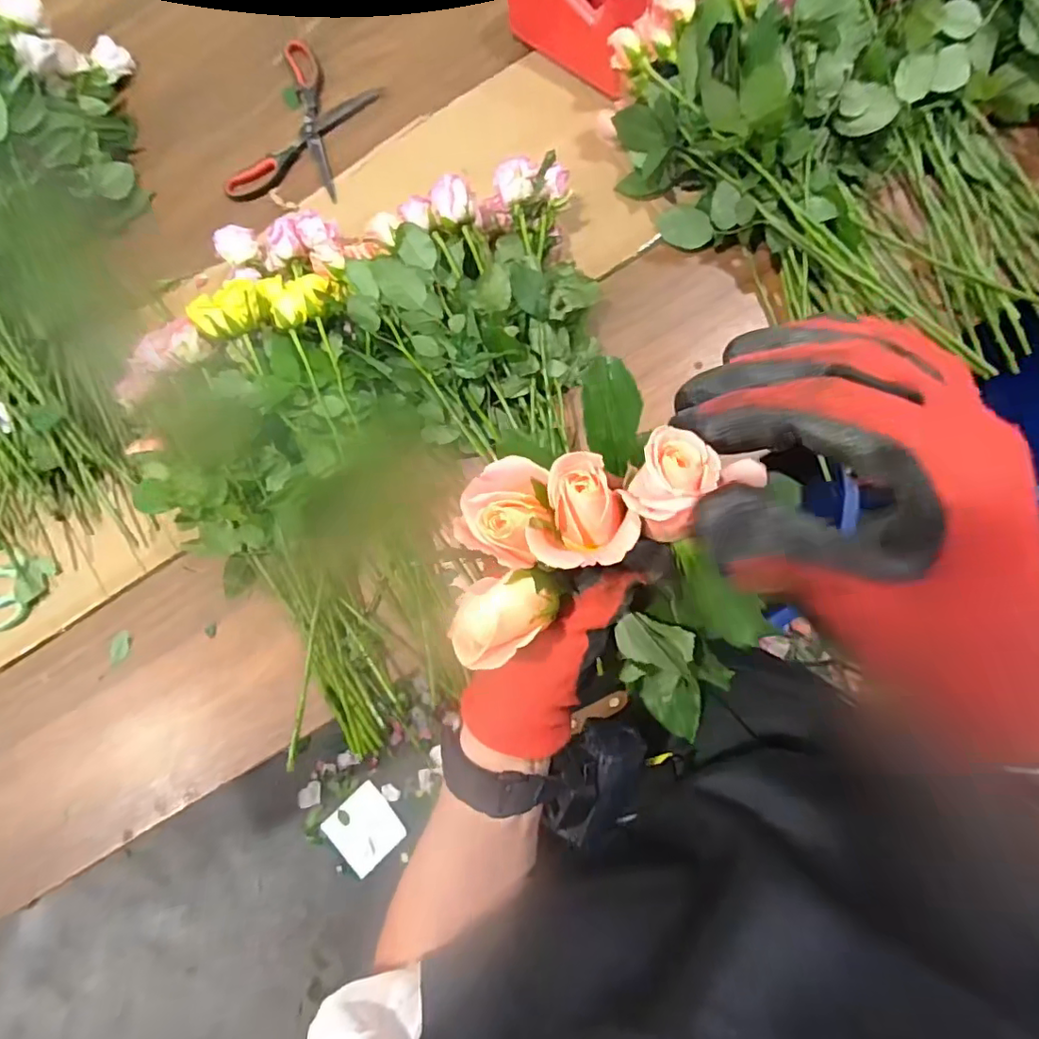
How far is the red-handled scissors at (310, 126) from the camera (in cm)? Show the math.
Edges: (305, 42), (237, 202)
True size across the view ≈ 23.4 cm
Size in the image = √((305 - 237)² + (202 - 42)²) = 174 px
Focal length ≈ 560 px
Distance from the camera = focal length · true size / size in the image = 560 · 23.4 / 174 = 75.3 cm
